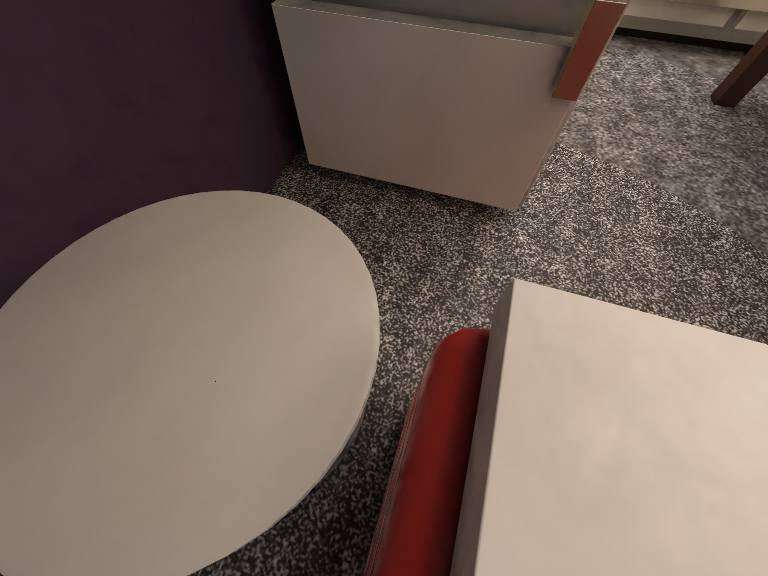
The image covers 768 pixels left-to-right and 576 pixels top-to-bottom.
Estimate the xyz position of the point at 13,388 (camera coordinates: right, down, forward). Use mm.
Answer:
(-456, 124, 380)

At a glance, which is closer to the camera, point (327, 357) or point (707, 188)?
point (327, 357)

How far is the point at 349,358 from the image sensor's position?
15.81 inches

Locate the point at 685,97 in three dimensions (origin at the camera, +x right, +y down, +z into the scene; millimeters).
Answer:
(1368, -864, 1402)

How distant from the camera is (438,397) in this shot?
30.4 centimetres

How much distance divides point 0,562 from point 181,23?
879 millimetres

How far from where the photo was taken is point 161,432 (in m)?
0.356

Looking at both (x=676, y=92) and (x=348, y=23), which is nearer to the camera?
(x=348, y=23)

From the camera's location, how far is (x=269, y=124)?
3.245ft

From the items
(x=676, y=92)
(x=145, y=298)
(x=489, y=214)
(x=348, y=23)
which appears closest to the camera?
(x=145, y=298)

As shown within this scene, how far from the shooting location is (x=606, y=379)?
9.41 inches

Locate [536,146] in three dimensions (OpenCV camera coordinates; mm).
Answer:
(387, -359, 785)

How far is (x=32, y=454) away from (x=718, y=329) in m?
1.373

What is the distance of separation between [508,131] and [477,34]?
225mm

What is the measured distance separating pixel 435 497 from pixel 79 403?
0.426 meters

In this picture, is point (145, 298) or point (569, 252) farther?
point (569, 252)

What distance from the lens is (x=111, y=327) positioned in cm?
42.2

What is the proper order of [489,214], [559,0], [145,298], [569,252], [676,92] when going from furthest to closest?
[676,92], [489,214], [569,252], [559,0], [145,298]

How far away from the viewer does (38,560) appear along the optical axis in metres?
0.299

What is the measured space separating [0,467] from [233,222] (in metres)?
0.393

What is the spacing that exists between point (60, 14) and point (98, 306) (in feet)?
1.455

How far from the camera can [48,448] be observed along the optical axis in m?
0.347

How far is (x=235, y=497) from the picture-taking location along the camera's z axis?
32.5cm
